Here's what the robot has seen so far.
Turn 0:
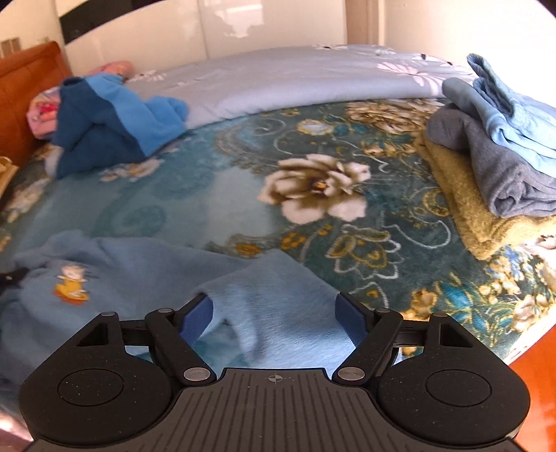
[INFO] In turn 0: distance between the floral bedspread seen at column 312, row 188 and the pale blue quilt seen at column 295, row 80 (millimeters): 413
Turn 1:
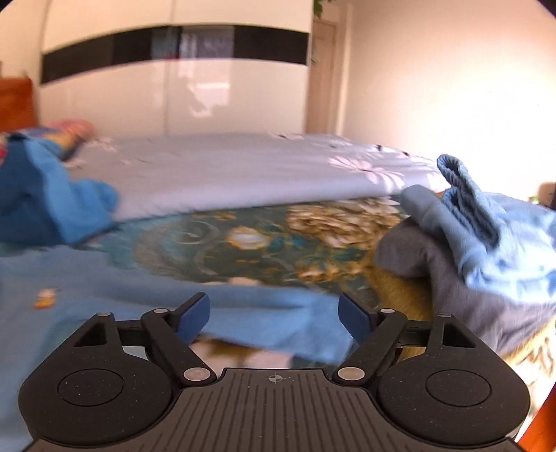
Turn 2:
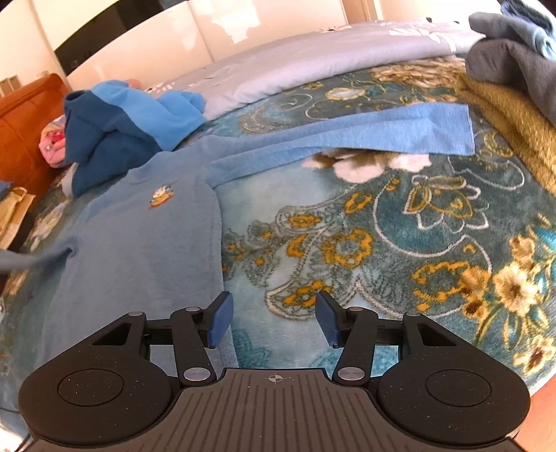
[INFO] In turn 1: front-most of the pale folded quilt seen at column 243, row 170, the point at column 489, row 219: point at column 489, row 219
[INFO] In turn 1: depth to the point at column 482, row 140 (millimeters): 1373
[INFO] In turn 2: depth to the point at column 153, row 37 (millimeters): 1239
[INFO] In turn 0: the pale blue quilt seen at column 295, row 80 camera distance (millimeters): 582
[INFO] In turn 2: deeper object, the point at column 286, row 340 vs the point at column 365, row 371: point at column 286, row 340
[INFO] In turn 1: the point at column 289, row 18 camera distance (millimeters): 1411
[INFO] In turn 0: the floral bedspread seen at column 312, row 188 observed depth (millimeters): 346
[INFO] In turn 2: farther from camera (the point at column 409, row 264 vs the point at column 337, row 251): point at column 337, row 251
